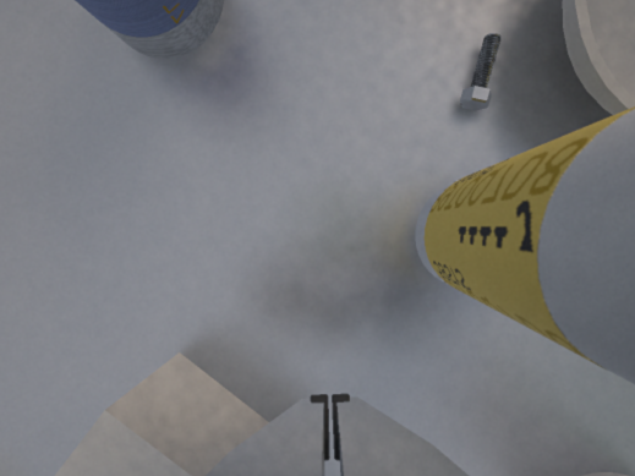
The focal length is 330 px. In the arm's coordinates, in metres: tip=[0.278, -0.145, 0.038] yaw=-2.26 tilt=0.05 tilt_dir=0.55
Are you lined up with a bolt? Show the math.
Bolt: pixel (481, 75)
Spot straight below the gripper: (333, 357)
Offset right in the image ≈ 0.057 m
Offset up in the image ≈ 0.108 m
Image right, in the arm's axes = (cos(yaw), sin(yaw)) = (cos(-2.26), sin(-2.26)) = (-0.636, -0.772)
Image up, in the arm's axes = (-sin(yaw), cos(yaw)) = (0.772, -0.636)
Move = offset right × image right + offset up × image up = 0.057 × (-0.636, -0.772) + 0.108 × (0.772, -0.636) = (0.047, -0.113) m
Goal = tip + move = (0.278, -0.145) + (0.047, -0.113) = (0.325, -0.258) m
Distance to move = √(0.047² + (-0.113)²) = 0.122 m
Lined up (within 0.02 m)? 0.122 ≥ 0.02, so no
